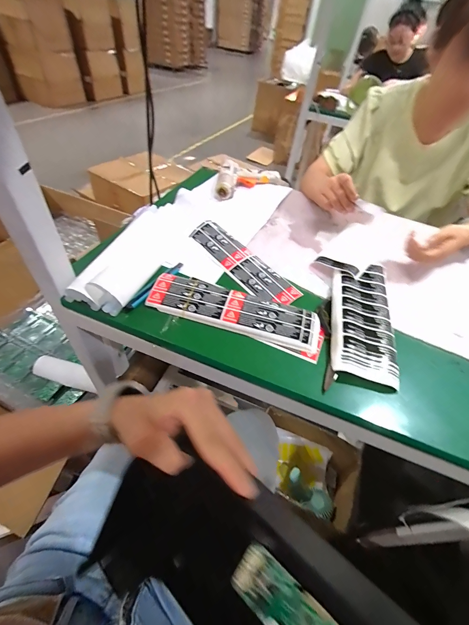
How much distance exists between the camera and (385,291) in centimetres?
49.3

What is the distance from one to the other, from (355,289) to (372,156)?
540 mm

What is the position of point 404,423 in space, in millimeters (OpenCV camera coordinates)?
(223, 146, 368)

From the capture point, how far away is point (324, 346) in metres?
0.42

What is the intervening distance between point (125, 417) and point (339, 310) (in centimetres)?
34.6

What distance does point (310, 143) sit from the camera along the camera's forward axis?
80.44 inches

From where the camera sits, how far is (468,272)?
594mm

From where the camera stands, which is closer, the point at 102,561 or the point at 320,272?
the point at 102,561

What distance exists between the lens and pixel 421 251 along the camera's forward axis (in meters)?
0.52

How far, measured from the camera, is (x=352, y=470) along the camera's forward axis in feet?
3.07

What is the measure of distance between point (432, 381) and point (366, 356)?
11.9 centimetres

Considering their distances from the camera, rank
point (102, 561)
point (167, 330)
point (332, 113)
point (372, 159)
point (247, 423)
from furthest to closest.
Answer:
1. point (332, 113)
2. point (372, 159)
3. point (247, 423)
4. point (167, 330)
5. point (102, 561)

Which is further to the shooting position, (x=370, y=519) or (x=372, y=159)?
(x=370, y=519)

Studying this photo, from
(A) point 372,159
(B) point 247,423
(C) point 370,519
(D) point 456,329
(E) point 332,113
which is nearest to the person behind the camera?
(D) point 456,329

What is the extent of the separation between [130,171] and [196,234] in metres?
1.82

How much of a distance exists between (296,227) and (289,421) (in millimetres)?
659

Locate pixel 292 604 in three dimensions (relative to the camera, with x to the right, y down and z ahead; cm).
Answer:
(4.2, 21.0, 20.2)

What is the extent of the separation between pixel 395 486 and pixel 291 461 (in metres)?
0.34

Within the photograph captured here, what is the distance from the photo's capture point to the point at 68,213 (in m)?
1.88

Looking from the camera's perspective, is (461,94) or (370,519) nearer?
(461,94)

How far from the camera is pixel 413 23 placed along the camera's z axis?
1593 millimetres

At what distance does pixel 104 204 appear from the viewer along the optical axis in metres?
2.04

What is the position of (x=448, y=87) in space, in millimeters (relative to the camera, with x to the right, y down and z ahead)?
(437, -460, 574)
